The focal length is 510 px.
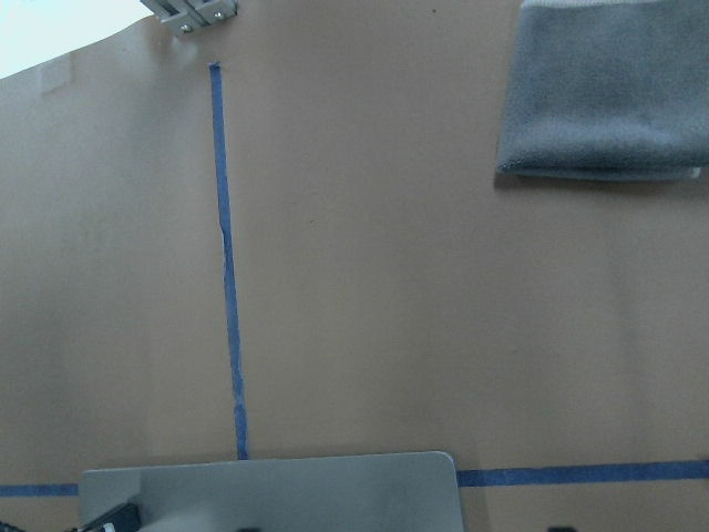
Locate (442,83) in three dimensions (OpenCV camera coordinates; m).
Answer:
(0.062, -0.129, 0.366)

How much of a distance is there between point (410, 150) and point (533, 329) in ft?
0.49

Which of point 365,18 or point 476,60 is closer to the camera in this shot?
point 476,60

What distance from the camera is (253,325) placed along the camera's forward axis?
1.282 feet

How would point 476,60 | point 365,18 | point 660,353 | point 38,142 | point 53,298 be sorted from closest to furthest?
1. point 660,353
2. point 476,60
3. point 365,18
4. point 53,298
5. point 38,142

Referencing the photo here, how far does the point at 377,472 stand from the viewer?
0.34 metres

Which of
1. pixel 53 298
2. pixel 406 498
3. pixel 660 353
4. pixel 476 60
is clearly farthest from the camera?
pixel 53 298

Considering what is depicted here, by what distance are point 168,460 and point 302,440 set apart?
0.12 metres

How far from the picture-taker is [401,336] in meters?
0.35

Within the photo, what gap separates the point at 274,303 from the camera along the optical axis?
388 millimetres

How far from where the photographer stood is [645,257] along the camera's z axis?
0.31 m

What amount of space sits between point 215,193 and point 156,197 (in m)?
0.06

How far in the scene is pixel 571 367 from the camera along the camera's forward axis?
313mm

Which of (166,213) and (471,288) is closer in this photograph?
(471,288)

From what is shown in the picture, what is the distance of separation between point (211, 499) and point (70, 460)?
14.8 centimetres

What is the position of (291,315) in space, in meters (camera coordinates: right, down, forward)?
(-0.048, 0.038, 0.381)

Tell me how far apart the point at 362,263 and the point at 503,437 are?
0.15 meters

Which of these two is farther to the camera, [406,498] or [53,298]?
[53,298]

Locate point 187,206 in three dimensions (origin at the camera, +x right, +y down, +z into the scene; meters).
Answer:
(-0.140, -0.048, 0.426)

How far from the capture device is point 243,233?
1.329ft

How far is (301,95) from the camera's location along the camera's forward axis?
0.40 meters

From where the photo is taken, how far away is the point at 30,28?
52.4 cm

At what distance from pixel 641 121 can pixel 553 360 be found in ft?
0.49
